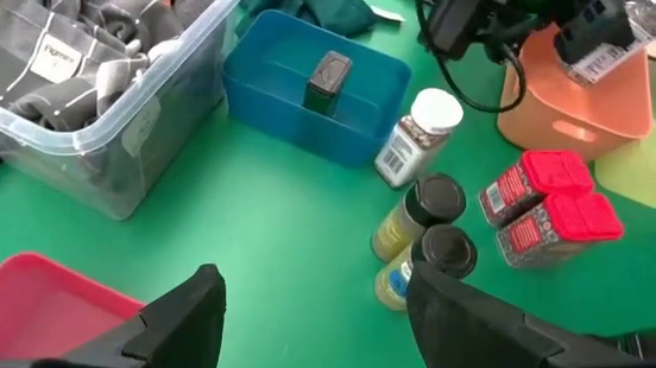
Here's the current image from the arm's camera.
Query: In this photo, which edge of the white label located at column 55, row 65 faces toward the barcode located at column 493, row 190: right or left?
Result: right
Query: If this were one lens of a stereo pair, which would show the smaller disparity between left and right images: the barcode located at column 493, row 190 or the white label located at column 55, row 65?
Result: the barcode
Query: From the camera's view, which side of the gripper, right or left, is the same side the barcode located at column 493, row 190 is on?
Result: right
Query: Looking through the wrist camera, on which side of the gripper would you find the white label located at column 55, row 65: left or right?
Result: left
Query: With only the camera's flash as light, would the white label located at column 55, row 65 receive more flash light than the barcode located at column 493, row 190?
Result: yes
